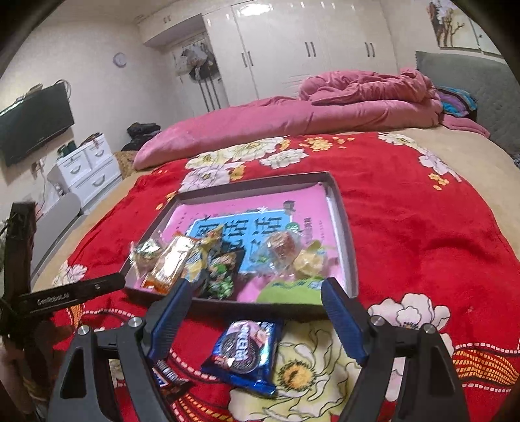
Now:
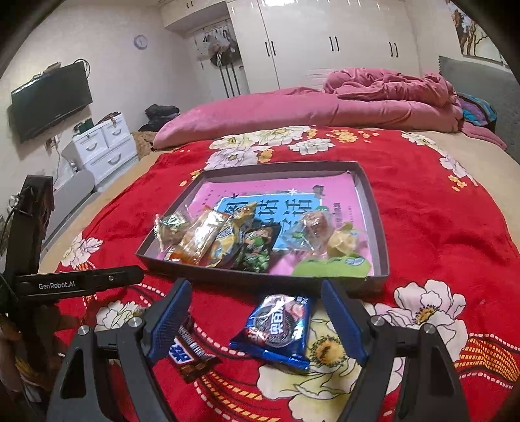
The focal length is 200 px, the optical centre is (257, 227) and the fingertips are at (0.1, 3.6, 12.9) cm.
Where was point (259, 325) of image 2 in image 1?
[225, 351]
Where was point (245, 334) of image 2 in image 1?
[212, 360]
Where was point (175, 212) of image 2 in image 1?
[149, 238]
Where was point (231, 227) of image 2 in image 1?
[199, 252]
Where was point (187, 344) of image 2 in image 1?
[160, 369]
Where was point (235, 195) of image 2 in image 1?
[207, 217]
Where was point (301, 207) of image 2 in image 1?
[270, 226]
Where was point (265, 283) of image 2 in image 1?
[230, 309]
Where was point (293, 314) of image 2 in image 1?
[257, 340]
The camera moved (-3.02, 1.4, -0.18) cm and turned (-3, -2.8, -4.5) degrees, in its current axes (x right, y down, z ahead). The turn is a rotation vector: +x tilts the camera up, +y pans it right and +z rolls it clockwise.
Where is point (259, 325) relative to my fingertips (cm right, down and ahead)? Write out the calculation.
In image 1: (225, 351)
Lens distortion: too large to triangulate
Depth by eye ≈ 15.6 cm
Right of the camera ≈ 0.2 cm
Down from the camera ≈ 8.3 cm
Offset = (right, down, depth) − fingertips = (0.2, 8.3, 15.6) − (0.1, 3.6, 12.9) = (0.1, 4.7, 2.7) cm
Is that point where the fingertips would close? no
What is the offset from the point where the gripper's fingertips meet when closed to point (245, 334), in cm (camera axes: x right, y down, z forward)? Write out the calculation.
In image 1: (212, 360)
Lens distortion: too large to triangulate
Depth by eye ≈ 15.1 cm
Right of the camera ≈ -1.0 cm
Down from the camera ≈ 9.0 cm
Offset = (right, down, depth) − fingertips = (-1.0, 9.0, 15.1) − (0.1, 3.6, 12.9) = (-1.1, 5.4, 2.2) cm
Is that point where the fingertips would close? no
